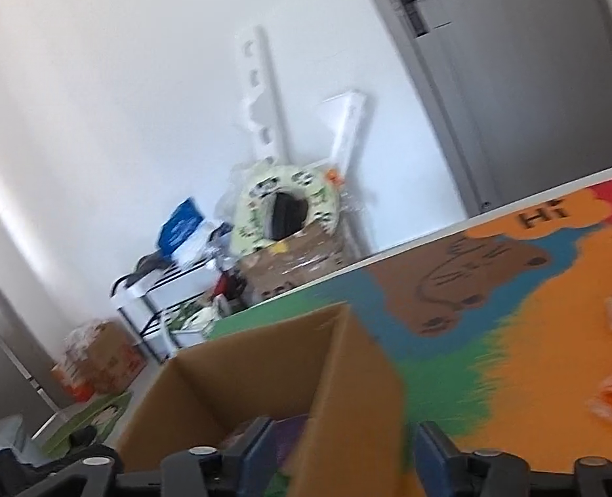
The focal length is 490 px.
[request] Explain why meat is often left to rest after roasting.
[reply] Resting helps the meat hold on to its juices when it is cut.
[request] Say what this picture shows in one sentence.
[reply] A tilted, slightly blurry view shows an open cardboard box beside a brightly painted surface, with a cluttered cart and more boxes near a white wall behind.
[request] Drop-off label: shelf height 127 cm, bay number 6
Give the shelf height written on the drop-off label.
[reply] 127 cm
[request] At what distance from the camera does point (158,312) appear, in metres? No need to be exact. Digits only.
[reply] 2.4
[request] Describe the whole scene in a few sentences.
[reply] An open cardboard box sits in the foreground, with dark gripper parts along the bottom edge of the view. To the right is a surface painted in orange, green, blue and brown, with a drawn animal and the word "Hi". Behind it are a white wall, a grey door, a cart full of items and some cardboard boxes.
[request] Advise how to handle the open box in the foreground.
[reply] Grip one of its upright cardboard walls gently so that it doesn't bend or tip over.
[request] Depth-wise, point (531,253) or the box @ (349,379): which comes first?
[reply] box @ (349,379)
